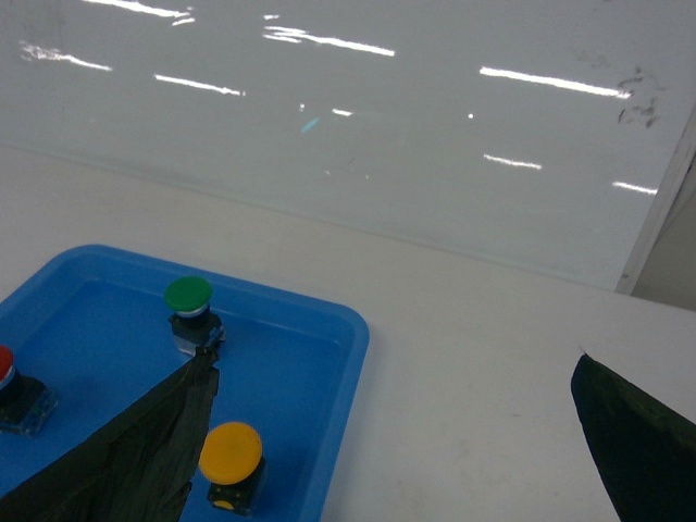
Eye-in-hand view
Which is nearer in depth, the green button near (x=187, y=295) or the yellow button near (x=230, y=452)? Use a full sentence.
=> Of the two, the green button near (x=187, y=295) and the yellow button near (x=230, y=452), the one nearest the camera is the yellow button.
Please compute the straight-line distance between point (x=674, y=233) and the yellow button near (x=230, y=452). Use cm. Use a full sentence.
=> Measured point to point, point (x=674, y=233) and the yellow button near (x=230, y=452) are 54 cm apart.
So which is further, point (x=50, y=386) or point (x=429, y=249)? Use a full sentence.
=> As for point (x=50, y=386) and point (x=429, y=249), the farther away is point (x=429, y=249).
At what distance from the camera does point (x=599, y=134) appear in cm? Use a full sentence.
=> The camera depth at point (x=599, y=134) is 49 cm.
